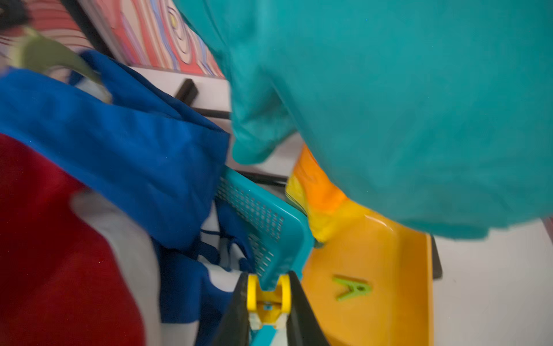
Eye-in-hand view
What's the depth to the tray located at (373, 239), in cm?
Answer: 34.4cm
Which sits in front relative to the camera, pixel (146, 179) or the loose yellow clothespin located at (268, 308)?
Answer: the loose yellow clothespin located at (268, 308)
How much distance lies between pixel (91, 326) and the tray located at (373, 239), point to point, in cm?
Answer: 37.3cm
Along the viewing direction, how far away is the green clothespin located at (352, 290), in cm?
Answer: 30.3cm
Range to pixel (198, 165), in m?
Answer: 0.211m
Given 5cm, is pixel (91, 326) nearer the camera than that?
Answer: nope
